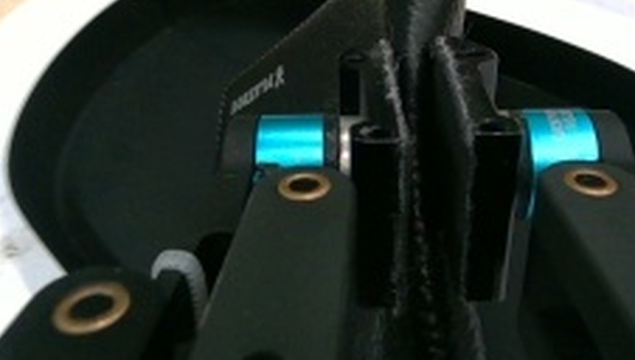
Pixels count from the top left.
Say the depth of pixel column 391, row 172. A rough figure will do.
Pixel column 391, row 172 sits about 9 centimeters away.
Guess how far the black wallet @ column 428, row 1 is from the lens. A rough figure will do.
It's about 12 centimeters away.
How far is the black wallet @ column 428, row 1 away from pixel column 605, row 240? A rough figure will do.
7 centimeters
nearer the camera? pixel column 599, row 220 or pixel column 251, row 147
Should be pixel column 599, row 220.
